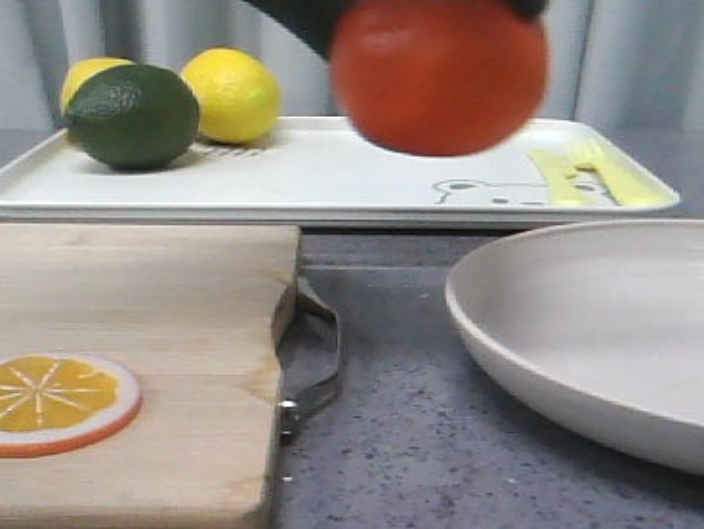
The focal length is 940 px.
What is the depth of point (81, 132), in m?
0.571
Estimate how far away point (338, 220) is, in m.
0.477
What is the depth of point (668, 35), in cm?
76.9
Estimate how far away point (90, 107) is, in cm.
56.4
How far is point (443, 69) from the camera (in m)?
0.301
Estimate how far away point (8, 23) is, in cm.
72.6
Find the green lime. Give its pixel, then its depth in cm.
(121, 117), 56.5 cm
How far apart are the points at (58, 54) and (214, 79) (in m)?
0.231
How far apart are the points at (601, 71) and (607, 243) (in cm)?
41.0
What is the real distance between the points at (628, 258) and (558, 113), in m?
0.396
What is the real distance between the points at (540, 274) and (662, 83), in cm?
49.8
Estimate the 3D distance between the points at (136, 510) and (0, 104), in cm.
62.1
